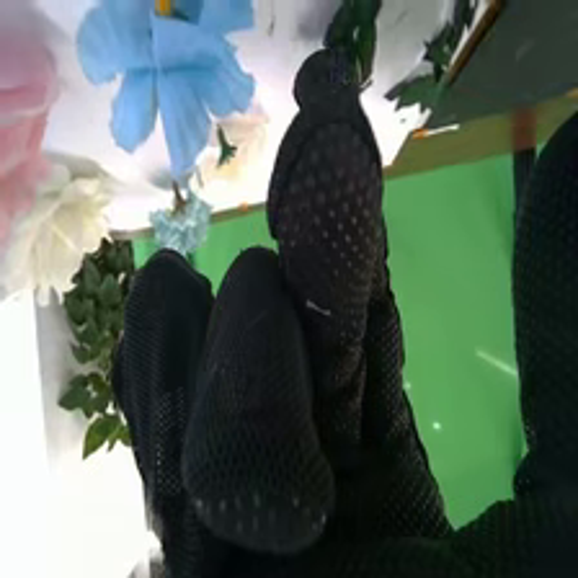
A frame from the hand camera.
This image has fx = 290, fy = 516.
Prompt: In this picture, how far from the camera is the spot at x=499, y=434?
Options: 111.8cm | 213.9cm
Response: 111.8cm

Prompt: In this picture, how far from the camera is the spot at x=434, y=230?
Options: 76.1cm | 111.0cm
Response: 111.0cm

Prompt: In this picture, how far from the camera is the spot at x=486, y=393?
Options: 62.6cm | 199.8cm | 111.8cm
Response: 111.8cm

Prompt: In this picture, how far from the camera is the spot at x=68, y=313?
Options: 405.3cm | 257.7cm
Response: 257.7cm

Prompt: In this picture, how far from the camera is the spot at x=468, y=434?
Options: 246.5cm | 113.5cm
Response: 113.5cm

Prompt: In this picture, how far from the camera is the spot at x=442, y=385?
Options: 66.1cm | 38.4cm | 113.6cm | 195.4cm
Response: 113.6cm

